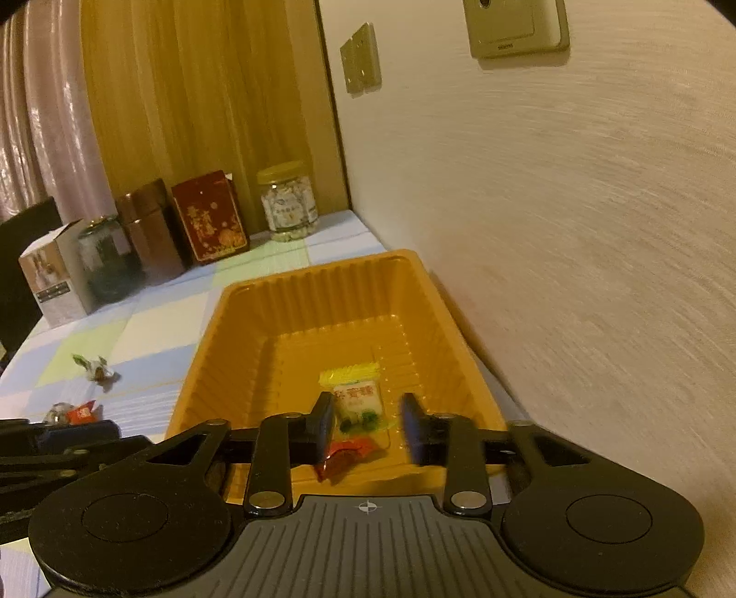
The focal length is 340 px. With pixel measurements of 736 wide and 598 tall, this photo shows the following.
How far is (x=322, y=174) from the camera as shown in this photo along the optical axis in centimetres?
67.0

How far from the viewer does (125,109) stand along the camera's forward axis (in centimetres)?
46.9

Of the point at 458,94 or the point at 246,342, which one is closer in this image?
the point at 458,94

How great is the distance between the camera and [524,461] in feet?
0.225

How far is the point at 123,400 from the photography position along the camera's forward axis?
0.328 meters

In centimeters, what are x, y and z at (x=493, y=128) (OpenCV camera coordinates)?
(8.3, -12.3, 18.8)

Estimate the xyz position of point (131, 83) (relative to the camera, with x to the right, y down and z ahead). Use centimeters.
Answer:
(-46.5, -46.8, 44.4)

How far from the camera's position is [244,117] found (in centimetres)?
56.3

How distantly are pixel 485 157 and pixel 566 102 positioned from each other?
88 mm

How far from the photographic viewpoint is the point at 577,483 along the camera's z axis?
56 millimetres

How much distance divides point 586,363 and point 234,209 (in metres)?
0.591

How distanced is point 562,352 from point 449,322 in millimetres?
90

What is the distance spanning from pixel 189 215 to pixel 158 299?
0.532ft

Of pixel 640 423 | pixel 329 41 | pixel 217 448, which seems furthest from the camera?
pixel 329 41

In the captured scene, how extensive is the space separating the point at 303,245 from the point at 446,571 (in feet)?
1.950

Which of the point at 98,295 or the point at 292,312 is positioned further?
the point at 98,295

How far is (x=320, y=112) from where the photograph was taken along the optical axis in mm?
598

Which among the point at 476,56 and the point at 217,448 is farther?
the point at 476,56

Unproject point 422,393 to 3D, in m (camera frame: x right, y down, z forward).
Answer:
(0.047, 0.063, 0.280)

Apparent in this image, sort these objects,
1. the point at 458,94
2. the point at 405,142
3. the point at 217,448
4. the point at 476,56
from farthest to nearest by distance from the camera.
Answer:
the point at 405,142, the point at 458,94, the point at 476,56, the point at 217,448

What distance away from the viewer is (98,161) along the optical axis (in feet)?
1.651

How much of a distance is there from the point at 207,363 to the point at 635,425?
0.301 m

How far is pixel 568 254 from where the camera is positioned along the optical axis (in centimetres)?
16.1
